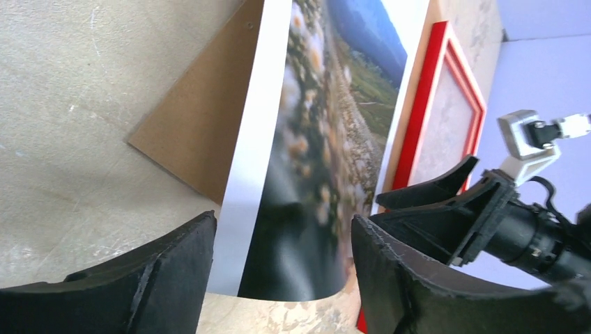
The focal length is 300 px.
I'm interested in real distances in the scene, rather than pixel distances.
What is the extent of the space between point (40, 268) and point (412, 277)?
0.170 m

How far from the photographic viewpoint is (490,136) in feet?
2.600

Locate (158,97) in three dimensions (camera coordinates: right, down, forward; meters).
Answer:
(-0.081, -0.042, 0.170)

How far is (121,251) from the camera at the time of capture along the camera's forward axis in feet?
0.555

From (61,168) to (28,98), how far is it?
0.034 m

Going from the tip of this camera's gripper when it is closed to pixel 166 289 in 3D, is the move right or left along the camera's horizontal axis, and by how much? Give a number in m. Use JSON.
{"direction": "left", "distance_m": 0.032}

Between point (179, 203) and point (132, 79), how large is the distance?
7.8 cm

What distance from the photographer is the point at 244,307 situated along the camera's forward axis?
9.71 inches

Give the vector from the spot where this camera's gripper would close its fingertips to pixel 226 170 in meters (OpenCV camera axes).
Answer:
(-0.044, -0.024, 0.063)

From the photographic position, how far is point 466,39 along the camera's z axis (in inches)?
21.86

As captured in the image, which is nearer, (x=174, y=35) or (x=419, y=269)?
(x=419, y=269)

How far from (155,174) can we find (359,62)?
0.735 feet

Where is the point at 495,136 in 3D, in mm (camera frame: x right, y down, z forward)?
(518, -87, 785)

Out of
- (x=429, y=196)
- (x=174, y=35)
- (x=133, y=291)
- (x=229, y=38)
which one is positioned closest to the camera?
(x=133, y=291)

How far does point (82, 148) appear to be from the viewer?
148 mm

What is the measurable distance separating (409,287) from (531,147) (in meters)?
0.263

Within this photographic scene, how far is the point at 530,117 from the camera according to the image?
25.8 centimetres

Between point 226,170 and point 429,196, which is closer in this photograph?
point 226,170

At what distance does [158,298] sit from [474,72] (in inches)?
28.62

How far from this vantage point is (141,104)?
164 millimetres

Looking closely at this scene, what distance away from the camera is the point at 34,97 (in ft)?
0.433

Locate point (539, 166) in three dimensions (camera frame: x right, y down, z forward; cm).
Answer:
(20.8, -0.3, 25.7)

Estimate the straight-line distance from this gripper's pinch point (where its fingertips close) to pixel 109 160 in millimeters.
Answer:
98

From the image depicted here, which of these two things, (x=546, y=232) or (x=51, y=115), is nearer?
(x=51, y=115)

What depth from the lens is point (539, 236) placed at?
0.262 metres

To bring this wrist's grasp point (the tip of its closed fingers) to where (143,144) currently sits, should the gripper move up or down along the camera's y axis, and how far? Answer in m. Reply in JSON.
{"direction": "up", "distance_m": 0.039}

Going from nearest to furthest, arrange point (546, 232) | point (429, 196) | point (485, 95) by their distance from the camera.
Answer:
point (546, 232), point (429, 196), point (485, 95)
